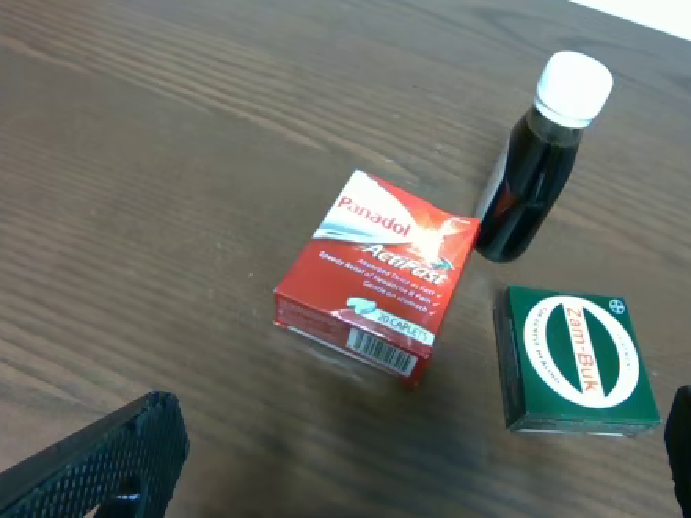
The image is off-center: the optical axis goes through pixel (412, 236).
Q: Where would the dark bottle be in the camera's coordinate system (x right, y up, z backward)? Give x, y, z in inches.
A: (2.3, 1.4, -9.4)
